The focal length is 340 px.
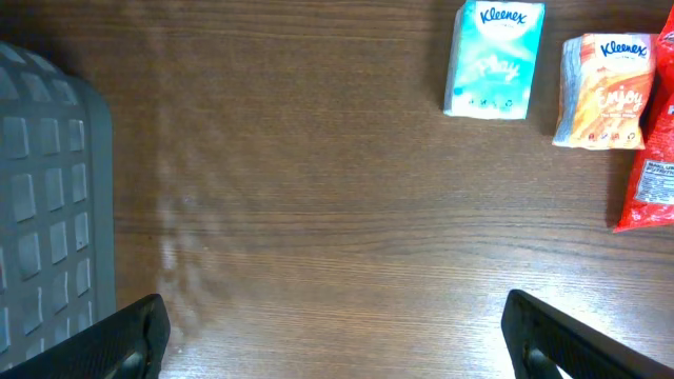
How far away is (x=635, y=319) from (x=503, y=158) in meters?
0.18

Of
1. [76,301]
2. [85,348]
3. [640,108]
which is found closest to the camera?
[85,348]

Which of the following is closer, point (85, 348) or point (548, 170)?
point (85, 348)

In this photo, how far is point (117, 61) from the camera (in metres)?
0.28

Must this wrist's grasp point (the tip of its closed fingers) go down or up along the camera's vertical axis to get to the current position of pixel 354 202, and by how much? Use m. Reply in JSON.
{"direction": "up", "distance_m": 0.024}

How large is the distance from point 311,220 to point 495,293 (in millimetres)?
168

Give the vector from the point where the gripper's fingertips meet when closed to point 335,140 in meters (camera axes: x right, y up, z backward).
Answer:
(-0.001, 0.074, -0.181)

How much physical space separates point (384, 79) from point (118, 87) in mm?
221

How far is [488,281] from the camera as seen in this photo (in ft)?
0.94

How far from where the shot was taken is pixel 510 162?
268mm

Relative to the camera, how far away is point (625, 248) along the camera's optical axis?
27.3cm

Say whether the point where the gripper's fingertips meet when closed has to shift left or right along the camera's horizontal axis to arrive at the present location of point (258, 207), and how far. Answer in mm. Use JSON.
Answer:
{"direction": "left", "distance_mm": 67}

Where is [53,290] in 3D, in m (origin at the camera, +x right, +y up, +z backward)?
(-0.197, -0.069, -0.234)

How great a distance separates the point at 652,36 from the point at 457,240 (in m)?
0.18

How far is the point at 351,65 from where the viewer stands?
0.27m

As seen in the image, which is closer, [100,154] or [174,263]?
[100,154]

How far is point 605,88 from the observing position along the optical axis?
0.22 metres

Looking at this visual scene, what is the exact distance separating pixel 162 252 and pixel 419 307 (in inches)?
9.22

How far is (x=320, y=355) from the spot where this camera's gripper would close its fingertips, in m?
0.25

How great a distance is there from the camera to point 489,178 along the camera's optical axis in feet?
0.89

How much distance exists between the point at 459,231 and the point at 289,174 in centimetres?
14.9

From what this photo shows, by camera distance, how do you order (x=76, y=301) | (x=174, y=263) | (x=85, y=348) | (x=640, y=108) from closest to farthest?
(x=85, y=348) < (x=640, y=108) < (x=76, y=301) < (x=174, y=263)

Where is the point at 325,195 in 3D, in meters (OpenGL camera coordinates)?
(-0.010, -0.004, -0.285)

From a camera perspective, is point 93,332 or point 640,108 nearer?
point 93,332

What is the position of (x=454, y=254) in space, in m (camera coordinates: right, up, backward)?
(0.097, -0.053, -0.285)

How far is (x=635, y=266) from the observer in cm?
27.5

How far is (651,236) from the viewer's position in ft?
0.88
